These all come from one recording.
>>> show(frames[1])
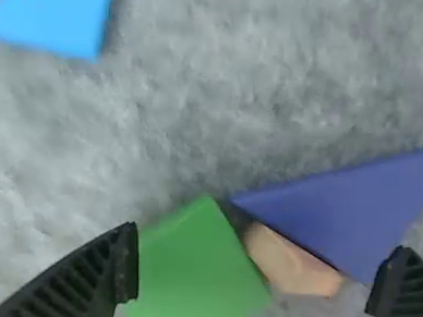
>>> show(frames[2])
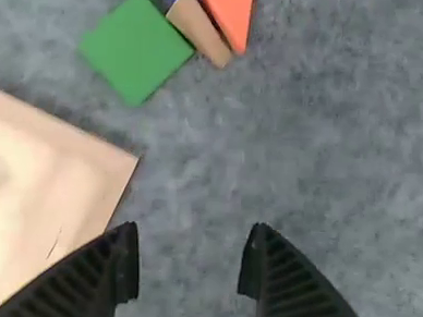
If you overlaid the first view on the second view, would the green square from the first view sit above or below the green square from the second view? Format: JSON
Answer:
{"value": "below"}
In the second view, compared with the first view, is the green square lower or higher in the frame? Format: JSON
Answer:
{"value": "higher"}
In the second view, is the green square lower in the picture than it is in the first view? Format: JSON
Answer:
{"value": "no"}
